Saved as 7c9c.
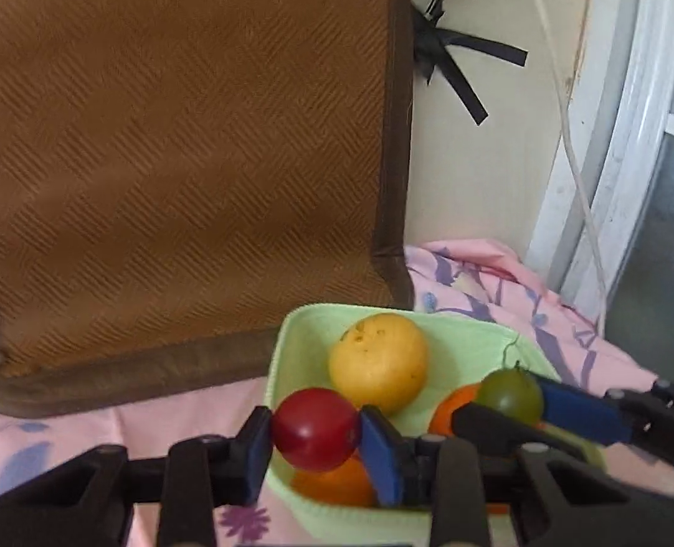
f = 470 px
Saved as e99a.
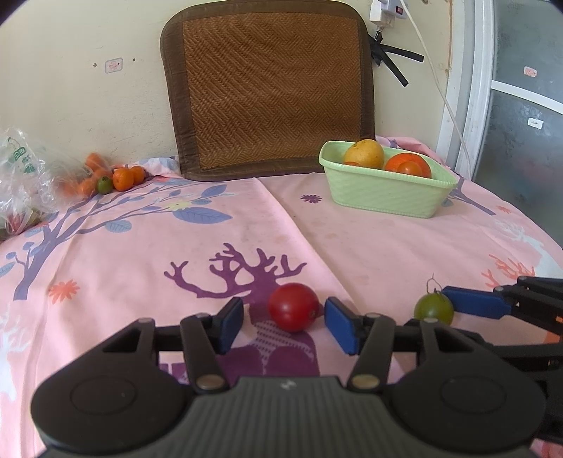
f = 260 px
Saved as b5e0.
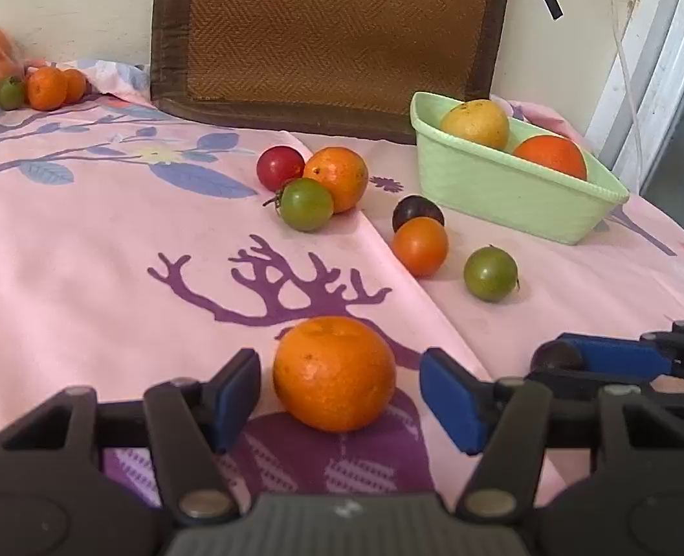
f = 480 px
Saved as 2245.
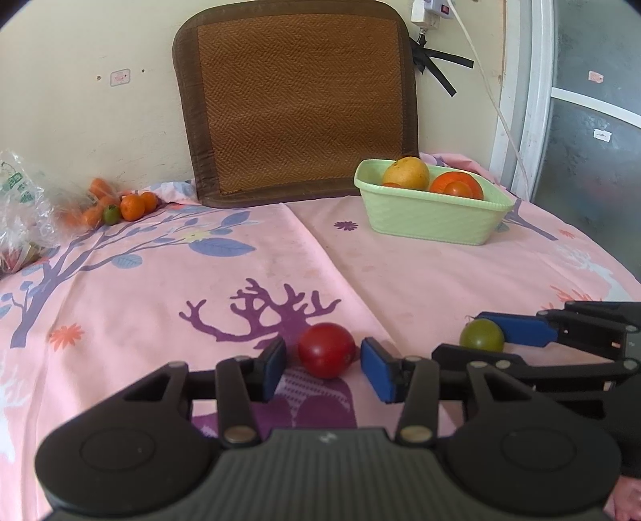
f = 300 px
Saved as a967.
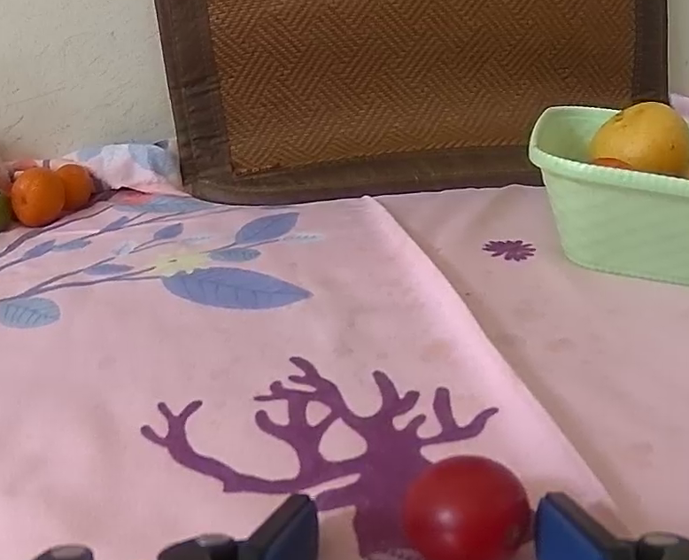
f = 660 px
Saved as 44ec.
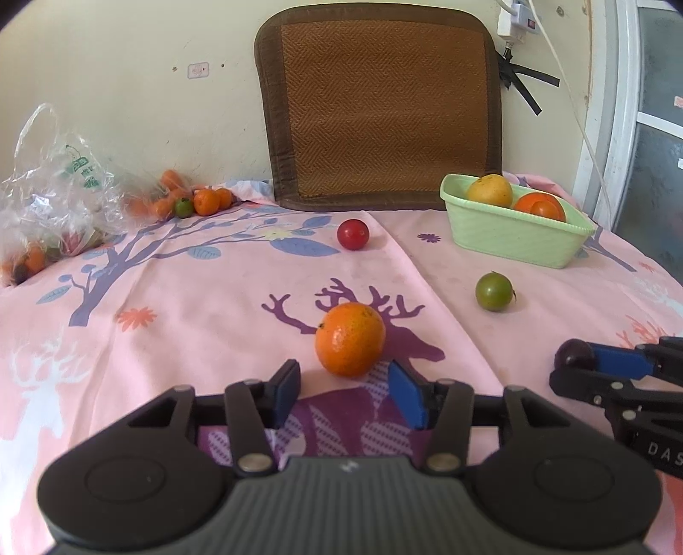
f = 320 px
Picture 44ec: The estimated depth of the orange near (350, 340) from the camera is 14.9 cm.
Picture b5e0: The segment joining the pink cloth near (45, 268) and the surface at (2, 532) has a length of 16.3 cm.
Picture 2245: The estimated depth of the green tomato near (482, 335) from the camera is 15.1 cm.
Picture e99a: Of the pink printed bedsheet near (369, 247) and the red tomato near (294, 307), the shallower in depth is the red tomato.
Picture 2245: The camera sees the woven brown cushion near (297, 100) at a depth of 40.2 cm.
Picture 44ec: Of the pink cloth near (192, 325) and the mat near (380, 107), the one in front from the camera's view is the pink cloth.
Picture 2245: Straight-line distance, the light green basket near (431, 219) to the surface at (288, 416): 22.5 cm.
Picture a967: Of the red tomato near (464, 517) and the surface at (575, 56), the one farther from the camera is the surface at (575, 56).
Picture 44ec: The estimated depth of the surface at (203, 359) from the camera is 17.1 cm.
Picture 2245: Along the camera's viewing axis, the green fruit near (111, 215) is 32.9 cm out.
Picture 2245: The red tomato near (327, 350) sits 14.3 cm from the camera.
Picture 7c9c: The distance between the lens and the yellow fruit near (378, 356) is 26.3 cm.
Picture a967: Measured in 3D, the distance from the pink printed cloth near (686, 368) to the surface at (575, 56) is 33.7 cm.
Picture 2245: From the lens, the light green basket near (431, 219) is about 27.7 cm away.
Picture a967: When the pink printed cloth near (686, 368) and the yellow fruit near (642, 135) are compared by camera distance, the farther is the yellow fruit.
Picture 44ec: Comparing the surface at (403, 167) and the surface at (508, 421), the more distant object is the surface at (403, 167).
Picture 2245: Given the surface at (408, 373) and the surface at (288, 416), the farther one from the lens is the surface at (288, 416).
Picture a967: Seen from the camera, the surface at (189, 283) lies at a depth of 29.6 cm.
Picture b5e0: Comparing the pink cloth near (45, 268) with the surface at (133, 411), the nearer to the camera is the surface at (133, 411).
